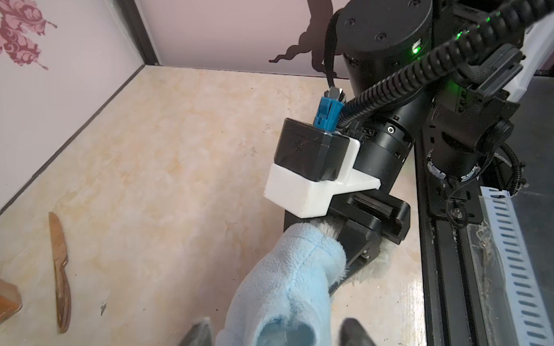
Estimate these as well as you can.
[INFO] the light blue shirt at (284, 282) depth (m): 0.150
[INFO] depth reading for pixel (438, 186) (m): 0.439
[INFO] distance the light blue shirt at (284, 282) to pixel (235, 97) (m): 0.561
[INFO] less depth (pixel (483, 193) vs pixel (362, 49)): pixel (362, 49)
[INFO] more distant of pixel (537, 146) / pixel (41, 95): pixel (41, 95)
